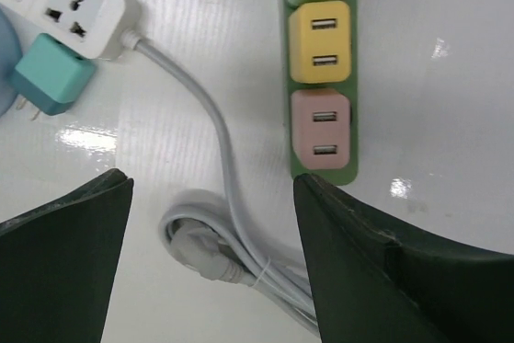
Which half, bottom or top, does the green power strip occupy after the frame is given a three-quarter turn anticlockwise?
bottom
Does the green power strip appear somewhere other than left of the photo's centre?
yes
